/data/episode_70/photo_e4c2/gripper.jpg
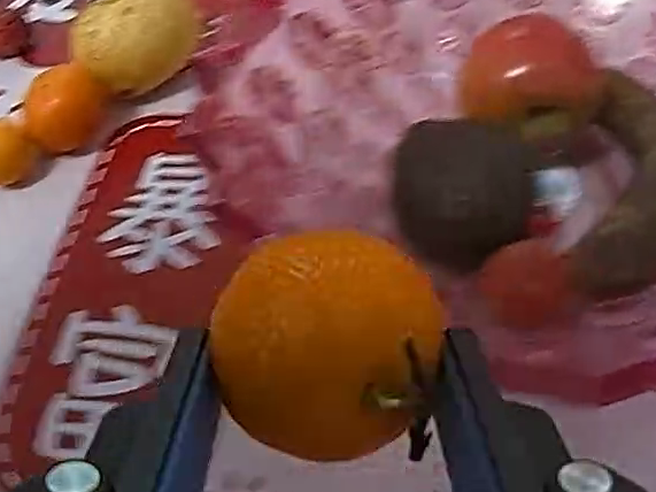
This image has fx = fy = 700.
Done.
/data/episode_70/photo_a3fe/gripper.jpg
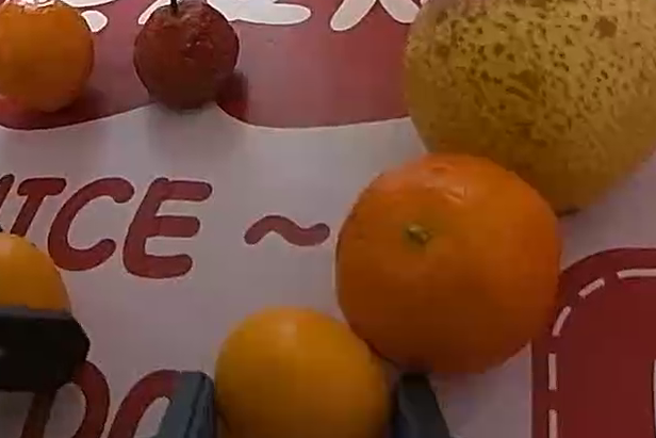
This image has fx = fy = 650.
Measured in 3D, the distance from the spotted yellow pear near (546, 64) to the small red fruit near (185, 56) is 0.11 metres.
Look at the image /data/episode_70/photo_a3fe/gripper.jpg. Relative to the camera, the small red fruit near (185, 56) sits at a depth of 0.18 metres.
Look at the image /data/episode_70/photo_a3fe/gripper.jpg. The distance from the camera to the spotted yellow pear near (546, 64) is 0.12 metres.
